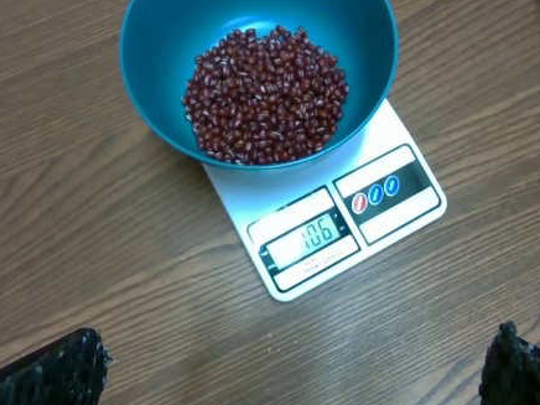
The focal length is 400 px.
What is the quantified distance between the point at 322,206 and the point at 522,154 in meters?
0.178

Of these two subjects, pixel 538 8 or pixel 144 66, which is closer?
pixel 144 66

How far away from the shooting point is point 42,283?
12.53 inches

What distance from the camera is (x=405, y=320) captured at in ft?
0.960

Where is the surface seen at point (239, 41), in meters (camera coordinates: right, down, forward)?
(-0.022, -0.123, 0.311)

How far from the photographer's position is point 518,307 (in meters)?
0.289

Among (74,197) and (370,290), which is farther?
(74,197)

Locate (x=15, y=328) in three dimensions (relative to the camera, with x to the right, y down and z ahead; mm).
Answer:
(-188, 94, 310)

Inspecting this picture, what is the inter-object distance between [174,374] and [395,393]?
161 mm

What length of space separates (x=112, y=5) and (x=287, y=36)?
0.182m

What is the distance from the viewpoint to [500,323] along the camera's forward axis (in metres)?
0.287

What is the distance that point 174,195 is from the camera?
330mm

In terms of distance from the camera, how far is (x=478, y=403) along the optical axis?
10.80 inches

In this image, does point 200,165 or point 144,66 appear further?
point 200,165

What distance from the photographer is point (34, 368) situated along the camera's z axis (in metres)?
0.074

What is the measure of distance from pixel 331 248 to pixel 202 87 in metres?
0.151

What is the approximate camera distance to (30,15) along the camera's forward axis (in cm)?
38.5
